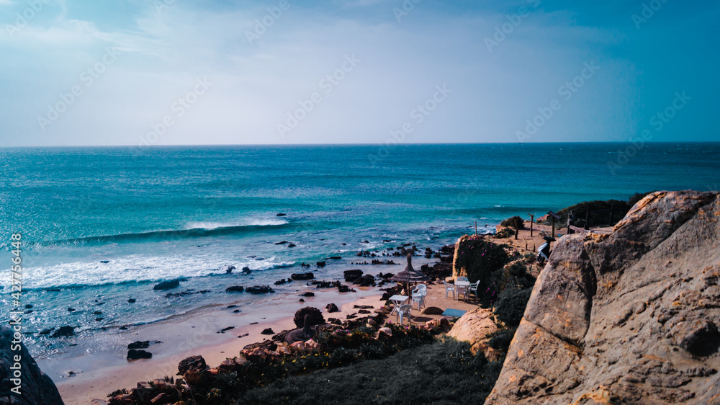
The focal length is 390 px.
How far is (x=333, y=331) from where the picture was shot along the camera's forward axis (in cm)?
1238

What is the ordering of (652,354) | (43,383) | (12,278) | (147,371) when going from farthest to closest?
(12,278) → (147,371) → (43,383) → (652,354)

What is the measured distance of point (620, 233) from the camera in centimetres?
552

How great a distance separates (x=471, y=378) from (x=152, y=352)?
1293cm

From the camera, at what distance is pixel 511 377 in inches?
228

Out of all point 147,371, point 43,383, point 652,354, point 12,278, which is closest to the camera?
point 652,354

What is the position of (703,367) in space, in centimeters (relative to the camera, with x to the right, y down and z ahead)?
(357, 172, 402)

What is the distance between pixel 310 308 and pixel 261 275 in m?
8.87

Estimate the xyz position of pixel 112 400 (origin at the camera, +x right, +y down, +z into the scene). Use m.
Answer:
(-5.81, 4.65, 9.08)

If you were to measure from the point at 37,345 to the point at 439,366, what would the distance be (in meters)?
17.0

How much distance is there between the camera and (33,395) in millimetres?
7004

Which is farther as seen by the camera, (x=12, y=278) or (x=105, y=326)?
(x=12, y=278)

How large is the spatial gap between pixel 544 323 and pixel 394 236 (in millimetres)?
29818

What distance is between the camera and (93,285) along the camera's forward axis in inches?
908

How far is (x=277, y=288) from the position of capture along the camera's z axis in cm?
2309

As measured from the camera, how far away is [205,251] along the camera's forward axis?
30.8 metres

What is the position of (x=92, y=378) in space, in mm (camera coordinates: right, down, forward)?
(-9466, 6230, 13664)

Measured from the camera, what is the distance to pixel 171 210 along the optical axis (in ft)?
151

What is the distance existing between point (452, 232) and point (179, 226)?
26815mm

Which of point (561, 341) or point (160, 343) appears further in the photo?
point (160, 343)

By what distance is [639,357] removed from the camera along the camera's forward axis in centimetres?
454

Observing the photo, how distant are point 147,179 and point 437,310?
241ft

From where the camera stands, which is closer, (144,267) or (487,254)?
(487,254)
